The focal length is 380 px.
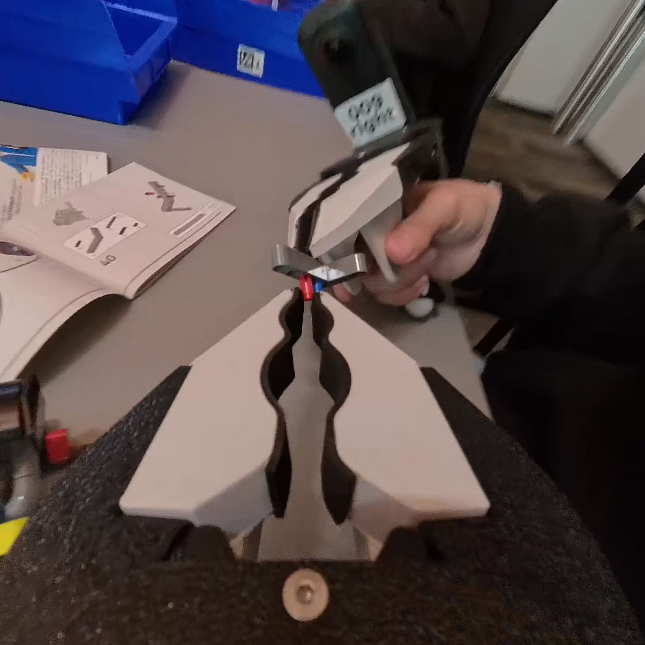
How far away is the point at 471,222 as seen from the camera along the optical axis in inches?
9.86

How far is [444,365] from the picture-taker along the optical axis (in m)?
0.271

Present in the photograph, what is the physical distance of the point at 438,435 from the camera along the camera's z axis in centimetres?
7.8

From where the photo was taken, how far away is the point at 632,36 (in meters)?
2.981

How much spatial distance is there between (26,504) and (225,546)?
11.6 cm

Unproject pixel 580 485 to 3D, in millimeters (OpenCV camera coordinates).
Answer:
(144, 92, 213)

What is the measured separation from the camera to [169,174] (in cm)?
34.6

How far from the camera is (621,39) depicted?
9.996 feet

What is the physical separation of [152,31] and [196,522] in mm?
597

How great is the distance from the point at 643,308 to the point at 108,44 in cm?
48.3

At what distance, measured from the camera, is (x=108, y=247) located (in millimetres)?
259

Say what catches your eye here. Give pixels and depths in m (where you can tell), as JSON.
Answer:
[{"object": "grey angled beam", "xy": [319, 266], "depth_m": 0.153}, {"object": "open instruction booklet", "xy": [29, 255], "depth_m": 0.220}, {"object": "small red pin", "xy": [305, 290]}]

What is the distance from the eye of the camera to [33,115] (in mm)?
358

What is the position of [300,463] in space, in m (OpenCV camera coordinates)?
(-0.012, 0.076, 0.199)

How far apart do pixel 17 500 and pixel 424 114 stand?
40.06 inches
